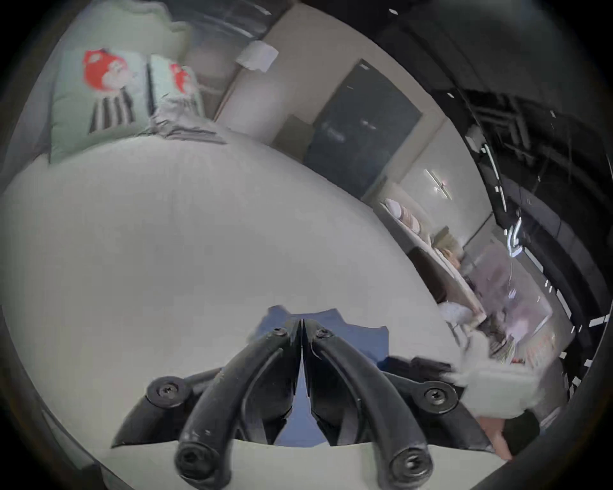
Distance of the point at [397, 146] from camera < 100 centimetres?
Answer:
No.
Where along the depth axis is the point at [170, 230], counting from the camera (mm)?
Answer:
231 millimetres.
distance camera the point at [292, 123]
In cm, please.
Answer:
170.8 centimetres.
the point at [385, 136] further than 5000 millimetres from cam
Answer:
No.
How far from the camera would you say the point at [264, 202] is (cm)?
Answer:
47.1 centimetres.
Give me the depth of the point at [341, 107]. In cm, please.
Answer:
218.6 centimetres.
